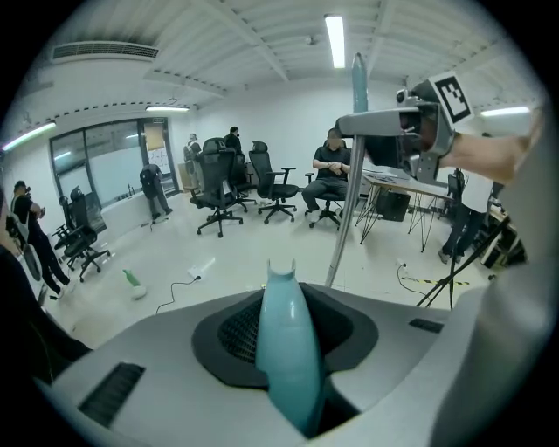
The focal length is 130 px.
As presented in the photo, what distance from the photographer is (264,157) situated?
73.73 inches

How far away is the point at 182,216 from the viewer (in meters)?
2.18

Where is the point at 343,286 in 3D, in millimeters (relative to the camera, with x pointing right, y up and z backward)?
(495, -535, -952)

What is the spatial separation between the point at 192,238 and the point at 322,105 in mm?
3431

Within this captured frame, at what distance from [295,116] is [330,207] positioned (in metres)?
2.17

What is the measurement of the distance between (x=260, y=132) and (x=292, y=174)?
132.5cm

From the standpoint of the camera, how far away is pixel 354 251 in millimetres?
1317

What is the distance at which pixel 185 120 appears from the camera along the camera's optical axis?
2973 mm

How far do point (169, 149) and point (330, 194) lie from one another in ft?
15.77

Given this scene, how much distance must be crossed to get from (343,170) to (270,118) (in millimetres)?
2437

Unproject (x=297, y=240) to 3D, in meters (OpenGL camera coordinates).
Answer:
(0.171, -0.227, -1.522)

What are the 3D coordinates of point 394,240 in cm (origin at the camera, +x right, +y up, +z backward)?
(145.8, -25.4, -141.4)

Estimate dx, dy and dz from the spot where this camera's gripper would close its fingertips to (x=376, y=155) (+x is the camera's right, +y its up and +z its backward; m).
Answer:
(0.140, 0.157, -0.061)

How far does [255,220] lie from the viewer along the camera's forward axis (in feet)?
6.50

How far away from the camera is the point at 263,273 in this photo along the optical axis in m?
1.10

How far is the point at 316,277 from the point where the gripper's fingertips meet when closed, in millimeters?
1082

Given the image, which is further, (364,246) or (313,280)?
(364,246)

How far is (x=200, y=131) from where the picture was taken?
129.95 inches

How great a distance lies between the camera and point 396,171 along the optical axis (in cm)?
183.7

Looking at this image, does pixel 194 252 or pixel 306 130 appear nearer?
pixel 194 252

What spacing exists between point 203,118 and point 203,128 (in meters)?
0.33

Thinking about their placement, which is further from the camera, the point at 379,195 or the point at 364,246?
the point at 379,195

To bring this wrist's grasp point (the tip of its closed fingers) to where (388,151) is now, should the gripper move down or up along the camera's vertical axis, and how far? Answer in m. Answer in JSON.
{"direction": "up", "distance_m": 0.160}

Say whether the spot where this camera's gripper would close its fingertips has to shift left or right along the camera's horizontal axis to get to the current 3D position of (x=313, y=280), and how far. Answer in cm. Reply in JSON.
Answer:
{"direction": "right", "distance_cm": 24.6}

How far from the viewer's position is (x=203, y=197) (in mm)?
1462

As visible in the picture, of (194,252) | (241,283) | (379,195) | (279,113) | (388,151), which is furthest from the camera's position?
(279,113)

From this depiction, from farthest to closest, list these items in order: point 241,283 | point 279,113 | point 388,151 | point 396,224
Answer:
1. point 279,113
2. point 396,224
3. point 241,283
4. point 388,151
